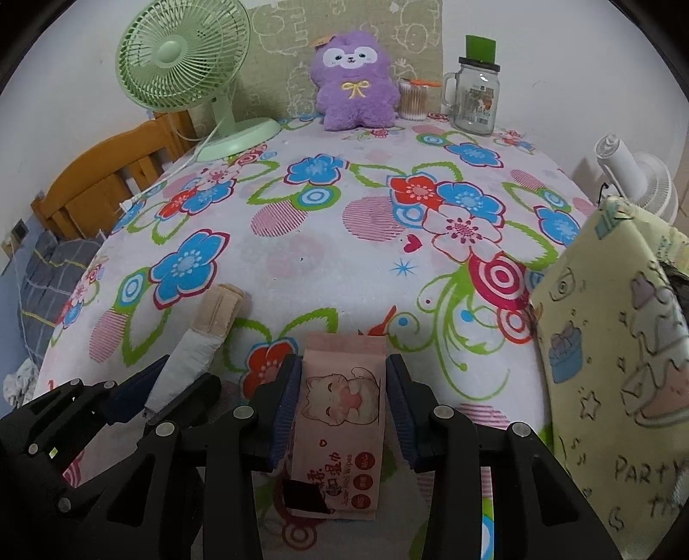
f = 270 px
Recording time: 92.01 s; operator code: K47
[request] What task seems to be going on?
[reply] Gripping or moving a small pink pack
[request] What is the true 3D distance from the spot at x=158, y=128 to the spot at x=406, y=73? Round it.
[reply] approximately 56cm
[request] Roughly how far is the wipes pack at x=340, y=418 from the purple plush at x=355, y=82 in the actual scene? Round it.
[reply] approximately 44cm
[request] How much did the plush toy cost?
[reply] Can't tell from the photo.
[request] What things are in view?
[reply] Two fans, plush toy, glass jar, toothpick container, pink pack, patterned yellow box or bag, floral tablecloth, wooden chair or bench, black gripper
[request] Let me know how far beyond the spot at x=375, y=270 the spot at x=196, y=172 sits along the viewing direction. Round it.
[reply] approximately 16cm
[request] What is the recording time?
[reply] The recording time is 92.01 s.
[request] Is the wipes pack at x=340, y=418 at a shallower depth than the purple plush at x=355, y=82? Return a boolean.
[reply] true
